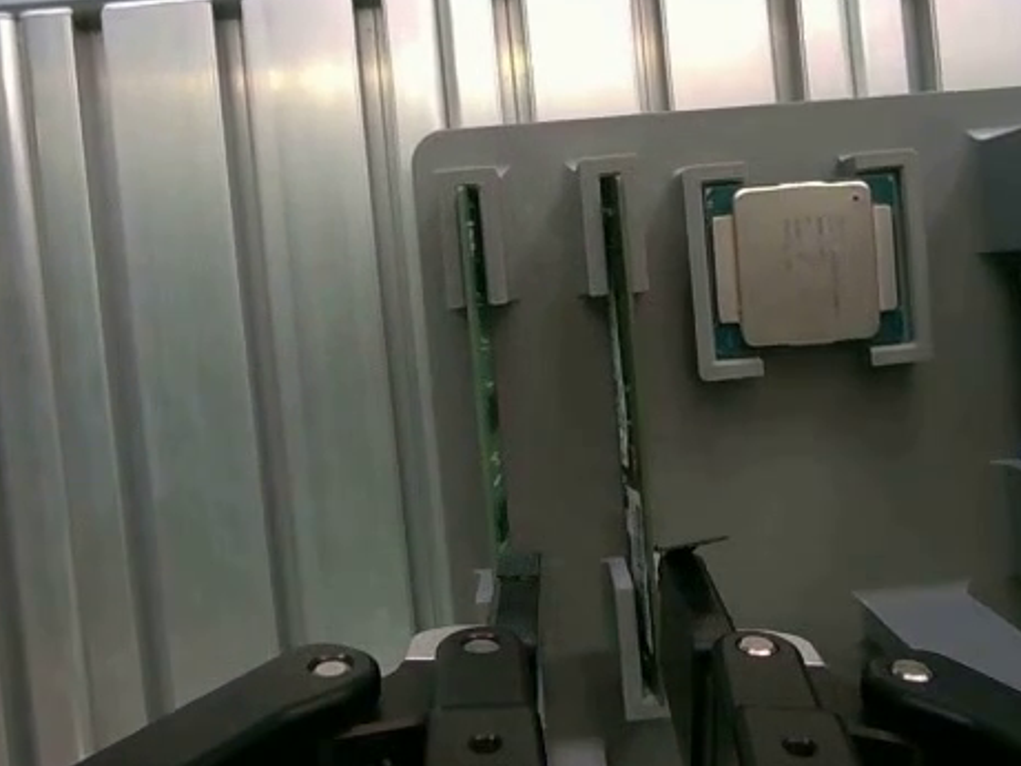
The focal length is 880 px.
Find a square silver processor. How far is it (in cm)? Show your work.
Location: (809, 255)
Edges: (800, 185), (813, 344)
Apparent span = sqrt((813 - 800)^2 + (344 - 185)^2) = 160 px
Real span ≈ 4.3 cm
Depth = focal length * real span / apparent span = 880 * 4.3 / 160 = 23.6 cm
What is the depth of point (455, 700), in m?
0.09
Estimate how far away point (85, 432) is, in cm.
24.7
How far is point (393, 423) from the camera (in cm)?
25.1
